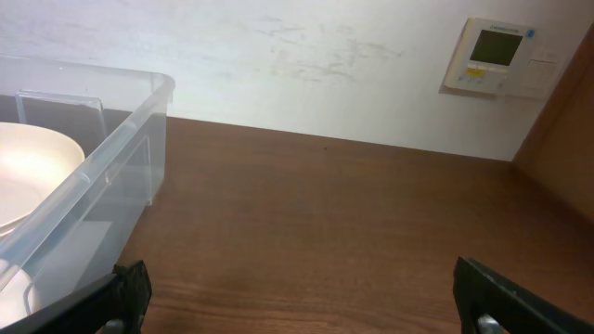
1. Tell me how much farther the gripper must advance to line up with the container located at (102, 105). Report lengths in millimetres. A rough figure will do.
298
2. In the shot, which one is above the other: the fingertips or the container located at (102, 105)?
The container located at (102, 105).
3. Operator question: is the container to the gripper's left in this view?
Yes.
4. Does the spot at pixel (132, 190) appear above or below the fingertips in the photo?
Above.
